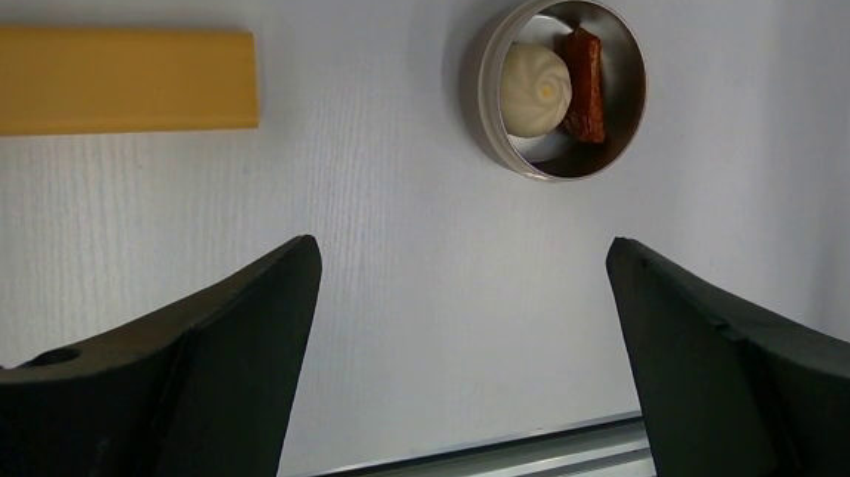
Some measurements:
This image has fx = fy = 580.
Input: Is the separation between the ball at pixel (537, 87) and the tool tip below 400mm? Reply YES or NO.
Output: YES
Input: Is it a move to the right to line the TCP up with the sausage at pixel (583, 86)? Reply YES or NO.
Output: YES
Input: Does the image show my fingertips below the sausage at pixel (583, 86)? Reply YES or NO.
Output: YES
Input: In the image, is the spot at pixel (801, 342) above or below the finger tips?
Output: Below
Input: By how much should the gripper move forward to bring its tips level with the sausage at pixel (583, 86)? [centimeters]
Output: About 20.4cm
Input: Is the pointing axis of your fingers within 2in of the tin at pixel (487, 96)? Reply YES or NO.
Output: NO
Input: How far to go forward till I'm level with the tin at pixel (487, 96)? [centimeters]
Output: About 17.4cm
